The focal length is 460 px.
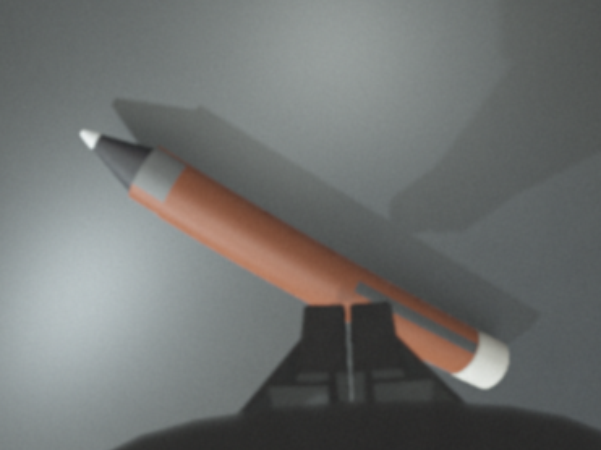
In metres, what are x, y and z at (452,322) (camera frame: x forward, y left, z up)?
(0.133, -0.045, -0.030)

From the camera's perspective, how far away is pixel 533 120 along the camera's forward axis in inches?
4.53

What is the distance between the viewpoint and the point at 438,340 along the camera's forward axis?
129 millimetres

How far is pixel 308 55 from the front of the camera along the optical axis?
0.373 ft

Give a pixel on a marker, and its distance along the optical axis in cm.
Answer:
(292, 256), 12.1 cm

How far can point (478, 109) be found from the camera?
115 millimetres

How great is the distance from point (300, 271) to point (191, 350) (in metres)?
0.06

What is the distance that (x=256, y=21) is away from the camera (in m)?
0.11

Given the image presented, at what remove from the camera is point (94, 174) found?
13.3 cm

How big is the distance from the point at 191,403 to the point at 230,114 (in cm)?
11.4

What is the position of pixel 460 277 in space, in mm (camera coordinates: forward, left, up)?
(138, -49, -17)

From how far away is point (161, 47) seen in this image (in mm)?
115

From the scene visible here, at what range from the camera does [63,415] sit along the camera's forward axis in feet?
0.61
